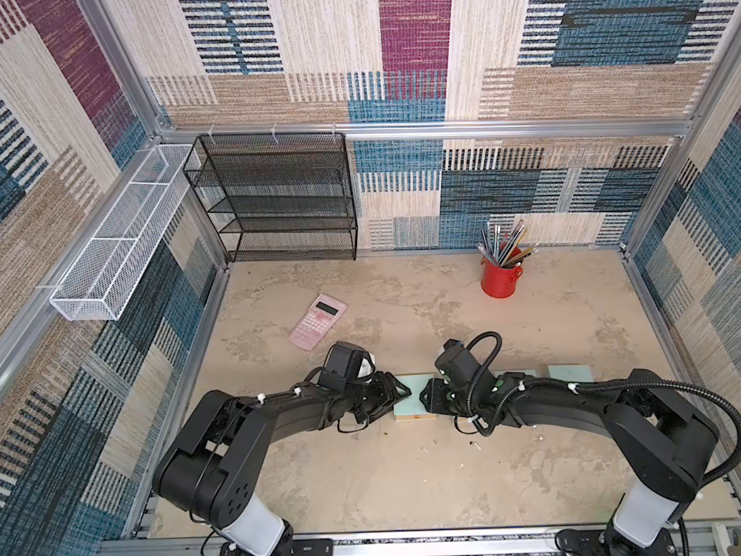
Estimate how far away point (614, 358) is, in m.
1.01
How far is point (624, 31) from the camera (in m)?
0.82
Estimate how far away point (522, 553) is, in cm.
77.0
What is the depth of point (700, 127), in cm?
94.9
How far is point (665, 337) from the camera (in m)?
1.10
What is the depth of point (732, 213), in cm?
86.9
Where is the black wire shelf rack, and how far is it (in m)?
(269, 193), 1.101 m
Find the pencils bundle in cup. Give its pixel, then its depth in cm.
(505, 251), 109.0 cm
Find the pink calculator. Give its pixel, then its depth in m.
(325, 311), 1.080 m
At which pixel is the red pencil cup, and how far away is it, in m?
(498, 282), 1.112 m
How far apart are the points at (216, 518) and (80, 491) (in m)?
0.48
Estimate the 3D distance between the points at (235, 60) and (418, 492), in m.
0.93
